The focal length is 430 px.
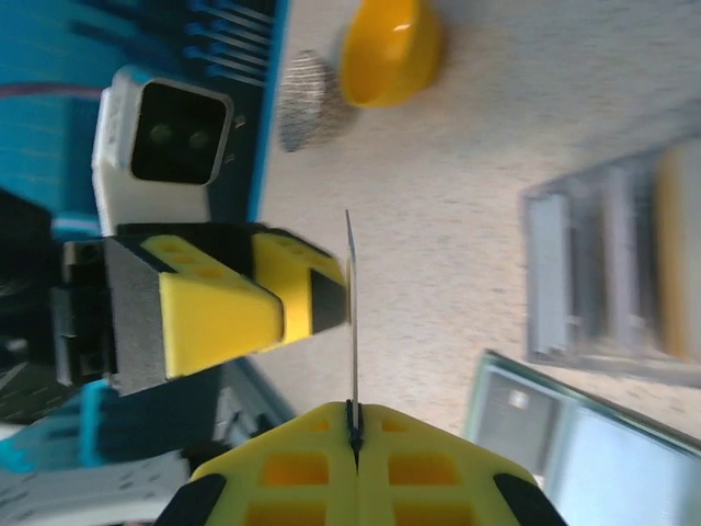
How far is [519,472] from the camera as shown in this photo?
0.063 meters

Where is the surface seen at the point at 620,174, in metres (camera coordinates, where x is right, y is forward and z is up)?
(0.125, 0.198, 0.043)

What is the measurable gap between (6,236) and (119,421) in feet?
2.346

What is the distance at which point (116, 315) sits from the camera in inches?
6.07

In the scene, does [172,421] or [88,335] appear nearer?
[88,335]

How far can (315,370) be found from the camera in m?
0.550

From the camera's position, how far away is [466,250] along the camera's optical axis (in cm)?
35.3

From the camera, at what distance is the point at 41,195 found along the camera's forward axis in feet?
2.154

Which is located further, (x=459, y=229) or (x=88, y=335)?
(x=459, y=229)

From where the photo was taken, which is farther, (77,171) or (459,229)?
(77,171)

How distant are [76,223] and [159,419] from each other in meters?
0.397

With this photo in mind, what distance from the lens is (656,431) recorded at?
23.0 centimetres

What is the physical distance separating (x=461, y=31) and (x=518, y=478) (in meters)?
0.396

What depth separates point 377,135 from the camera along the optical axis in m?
0.469

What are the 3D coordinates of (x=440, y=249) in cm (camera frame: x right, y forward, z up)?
(7.8, 37.7, 1.6)

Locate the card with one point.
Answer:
(351, 318)

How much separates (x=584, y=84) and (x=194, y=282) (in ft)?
0.902

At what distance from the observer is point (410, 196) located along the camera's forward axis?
416 millimetres
